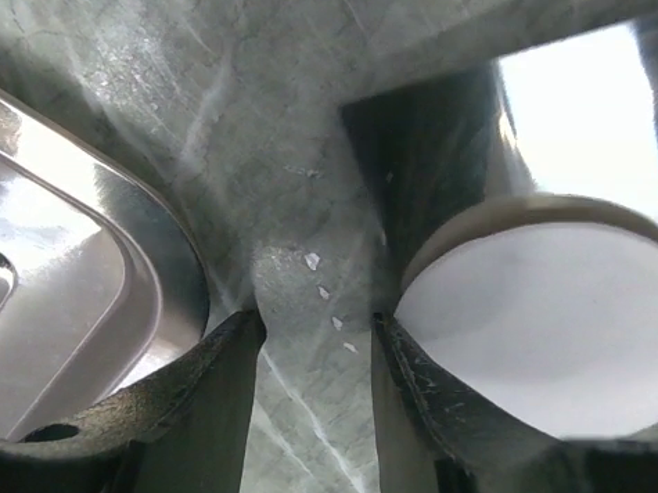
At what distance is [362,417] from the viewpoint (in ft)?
0.570

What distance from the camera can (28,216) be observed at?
13.1 centimetres

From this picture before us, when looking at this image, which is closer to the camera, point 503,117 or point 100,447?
point 100,447

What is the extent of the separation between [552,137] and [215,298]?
0.085 meters

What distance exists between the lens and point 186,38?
4.46 inches

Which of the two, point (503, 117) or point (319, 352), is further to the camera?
point (319, 352)

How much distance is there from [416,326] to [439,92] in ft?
0.165

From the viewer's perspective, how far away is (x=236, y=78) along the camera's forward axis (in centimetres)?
11.8

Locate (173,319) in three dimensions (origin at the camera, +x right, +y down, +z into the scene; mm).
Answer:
(-38, 18, 148)

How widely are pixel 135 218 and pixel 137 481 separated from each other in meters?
0.071

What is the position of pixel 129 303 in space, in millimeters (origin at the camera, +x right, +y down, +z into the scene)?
(-48, 14, 145)

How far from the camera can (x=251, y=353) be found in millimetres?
144

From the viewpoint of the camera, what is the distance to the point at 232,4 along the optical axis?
11.1cm

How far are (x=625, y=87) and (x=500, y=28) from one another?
0.026m

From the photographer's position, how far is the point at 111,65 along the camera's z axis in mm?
115

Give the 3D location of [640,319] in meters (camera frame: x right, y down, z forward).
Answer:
(0.064, 0.015, 0.120)

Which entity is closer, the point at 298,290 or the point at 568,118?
the point at 568,118

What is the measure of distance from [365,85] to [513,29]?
30 millimetres

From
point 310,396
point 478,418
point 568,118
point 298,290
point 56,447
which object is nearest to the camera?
point 56,447

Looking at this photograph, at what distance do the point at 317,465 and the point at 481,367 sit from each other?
3.02 inches

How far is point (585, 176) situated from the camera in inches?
4.70

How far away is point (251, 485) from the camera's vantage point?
18.9 centimetres

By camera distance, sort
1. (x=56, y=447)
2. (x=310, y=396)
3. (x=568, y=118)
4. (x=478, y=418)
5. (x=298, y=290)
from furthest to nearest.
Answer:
(x=310, y=396) → (x=298, y=290) → (x=568, y=118) → (x=478, y=418) → (x=56, y=447)
